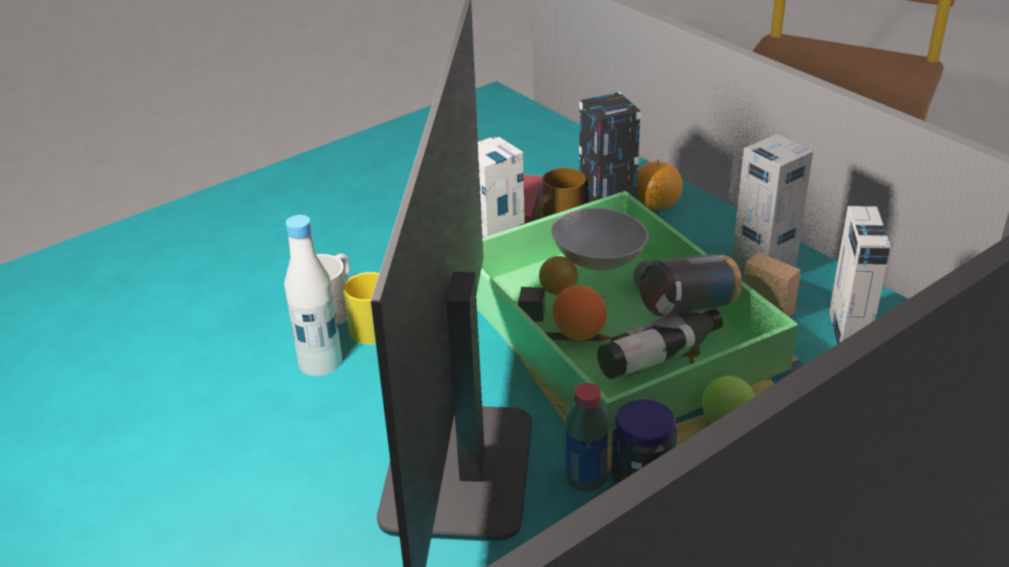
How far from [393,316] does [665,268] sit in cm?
63.5

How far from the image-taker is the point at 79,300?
169.2 centimetres

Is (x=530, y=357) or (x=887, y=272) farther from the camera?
(x=887, y=272)

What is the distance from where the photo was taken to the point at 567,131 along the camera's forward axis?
2.083m

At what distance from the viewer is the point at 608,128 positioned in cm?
170.1

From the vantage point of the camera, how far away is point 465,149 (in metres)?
1.327

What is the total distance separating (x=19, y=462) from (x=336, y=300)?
1.518ft

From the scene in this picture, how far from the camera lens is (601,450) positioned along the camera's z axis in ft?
4.307

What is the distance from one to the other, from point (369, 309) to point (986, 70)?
2.852 metres

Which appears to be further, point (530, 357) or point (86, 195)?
point (86, 195)

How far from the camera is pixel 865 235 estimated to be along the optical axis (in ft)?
4.757

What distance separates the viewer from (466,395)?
4.164ft

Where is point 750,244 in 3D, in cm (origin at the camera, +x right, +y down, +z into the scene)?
(36.2, -5.7, 165.3)

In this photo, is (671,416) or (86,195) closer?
(671,416)

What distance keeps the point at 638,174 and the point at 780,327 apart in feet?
1.473

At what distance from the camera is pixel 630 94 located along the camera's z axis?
2119mm

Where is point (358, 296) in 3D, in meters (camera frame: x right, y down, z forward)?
(-0.210, 0.019, 1.610)
